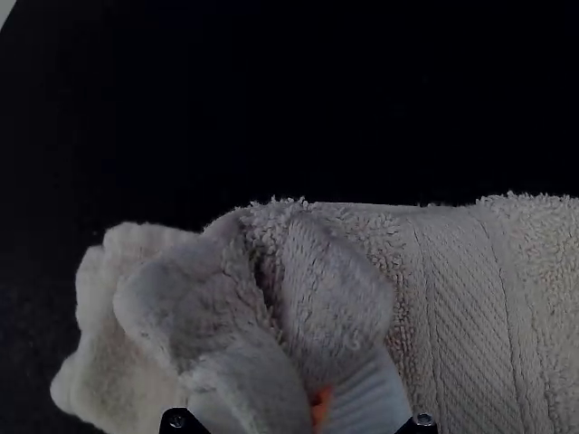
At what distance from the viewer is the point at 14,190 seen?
0.997 ft

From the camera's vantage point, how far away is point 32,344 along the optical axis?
0.26m

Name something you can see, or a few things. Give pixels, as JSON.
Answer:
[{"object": "towel", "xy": [476, 312]}]

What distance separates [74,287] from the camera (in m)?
0.25

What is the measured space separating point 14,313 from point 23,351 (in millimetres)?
29

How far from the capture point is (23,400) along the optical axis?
248 millimetres

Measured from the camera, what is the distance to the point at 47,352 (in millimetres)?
247

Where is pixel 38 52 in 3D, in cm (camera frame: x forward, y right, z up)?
(35.2, -22.3, 15.0)

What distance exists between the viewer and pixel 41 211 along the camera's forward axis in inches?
11.04

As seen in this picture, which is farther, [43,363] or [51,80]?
[51,80]

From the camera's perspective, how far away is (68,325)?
24.4cm

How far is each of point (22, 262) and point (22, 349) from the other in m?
0.06

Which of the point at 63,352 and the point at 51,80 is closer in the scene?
the point at 63,352

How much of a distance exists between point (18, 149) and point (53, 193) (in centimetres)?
8.0

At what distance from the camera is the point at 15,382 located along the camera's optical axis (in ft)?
0.84

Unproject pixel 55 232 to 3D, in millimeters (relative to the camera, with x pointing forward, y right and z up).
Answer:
(268, -144, -4)

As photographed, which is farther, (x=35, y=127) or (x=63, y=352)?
(x=35, y=127)

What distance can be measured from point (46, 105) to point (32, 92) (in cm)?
3.8
